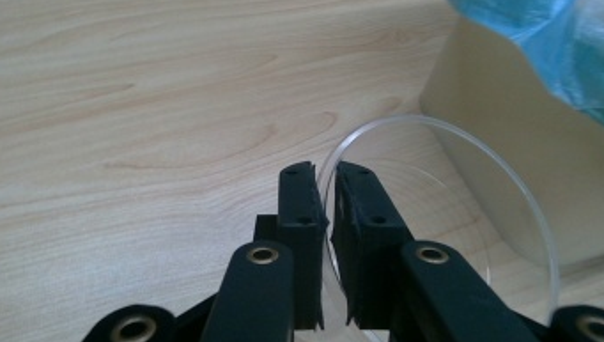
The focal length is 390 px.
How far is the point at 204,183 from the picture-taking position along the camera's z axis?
20.9 centimetres

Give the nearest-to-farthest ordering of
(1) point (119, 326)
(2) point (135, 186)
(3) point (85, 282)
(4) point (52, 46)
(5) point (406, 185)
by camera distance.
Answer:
(1) point (119, 326)
(3) point (85, 282)
(2) point (135, 186)
(5) point (406, 185)
(4) point (52, 46)

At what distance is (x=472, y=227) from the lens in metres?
0.22

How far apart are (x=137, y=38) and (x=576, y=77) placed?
253 mm

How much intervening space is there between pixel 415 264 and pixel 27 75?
26.3cm

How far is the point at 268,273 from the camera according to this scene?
2.61 inches

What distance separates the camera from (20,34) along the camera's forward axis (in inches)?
9.83

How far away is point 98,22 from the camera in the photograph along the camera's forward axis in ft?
0.88

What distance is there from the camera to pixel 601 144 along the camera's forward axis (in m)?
0.16

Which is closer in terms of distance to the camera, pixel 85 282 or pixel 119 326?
pixel 119 326

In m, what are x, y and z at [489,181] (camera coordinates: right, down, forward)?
(0.105, 0.006, 0.219)

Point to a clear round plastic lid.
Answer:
(477,192)

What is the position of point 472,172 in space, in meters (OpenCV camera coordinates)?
(0.100, 0.001, 0.230)

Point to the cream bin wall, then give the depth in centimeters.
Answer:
(530, 147), 18.7 centimeters

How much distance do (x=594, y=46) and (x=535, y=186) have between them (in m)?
0.08

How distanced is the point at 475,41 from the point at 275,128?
0.12m

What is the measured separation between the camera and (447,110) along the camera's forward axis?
0.24 meters

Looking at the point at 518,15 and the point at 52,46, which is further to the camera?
the point at 52,46

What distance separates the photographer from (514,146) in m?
0.20
